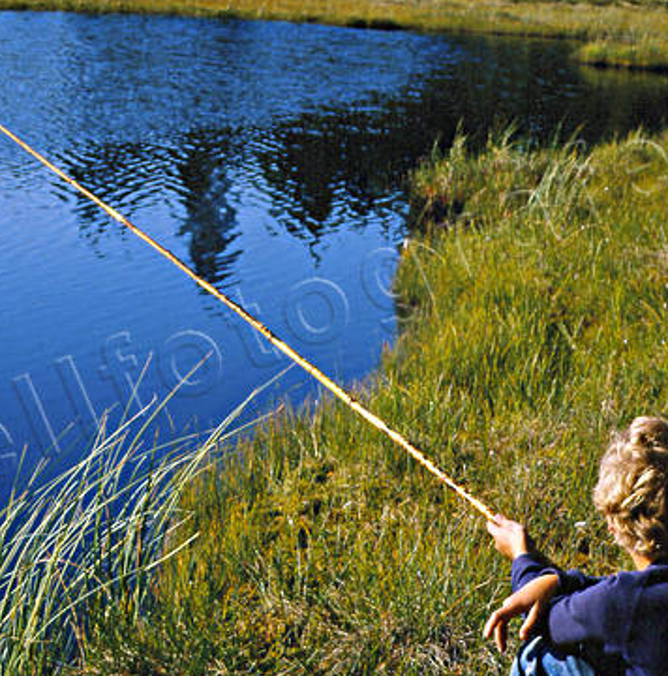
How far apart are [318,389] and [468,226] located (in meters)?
4.75

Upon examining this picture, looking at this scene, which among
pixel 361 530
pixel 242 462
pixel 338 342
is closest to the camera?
pixel 361 530

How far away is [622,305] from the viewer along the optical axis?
7.93 meters

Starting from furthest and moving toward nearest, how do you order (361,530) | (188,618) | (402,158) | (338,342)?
(402,158) > (338,342) > (361,530) > (188,618)

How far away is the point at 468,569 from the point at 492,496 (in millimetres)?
796

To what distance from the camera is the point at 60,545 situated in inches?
163

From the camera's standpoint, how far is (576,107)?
75.0 ft

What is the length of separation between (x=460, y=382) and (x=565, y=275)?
2.24m

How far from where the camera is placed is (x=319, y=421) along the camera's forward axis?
21.4ft

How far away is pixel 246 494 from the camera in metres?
5.65

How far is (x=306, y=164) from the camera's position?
1764 cm

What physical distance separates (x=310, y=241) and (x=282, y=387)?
5161 millimetres

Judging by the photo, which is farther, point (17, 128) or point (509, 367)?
point (17, 128)

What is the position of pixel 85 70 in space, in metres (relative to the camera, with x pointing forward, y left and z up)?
(26.87, 5.91, 6.36)

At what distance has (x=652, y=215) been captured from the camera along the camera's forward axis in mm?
10878

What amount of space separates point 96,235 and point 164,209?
5.21ft

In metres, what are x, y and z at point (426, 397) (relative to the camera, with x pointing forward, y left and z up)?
(6.39, -0.52, -0.33)

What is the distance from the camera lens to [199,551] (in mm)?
5123

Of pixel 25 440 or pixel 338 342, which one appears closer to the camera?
pixel 25 440

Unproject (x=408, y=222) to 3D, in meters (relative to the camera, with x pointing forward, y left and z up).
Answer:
(13.71, -0.90, 1.40)

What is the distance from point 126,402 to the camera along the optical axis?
25.7 feet

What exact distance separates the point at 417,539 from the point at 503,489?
74cm

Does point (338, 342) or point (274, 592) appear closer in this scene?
point (274, 592)
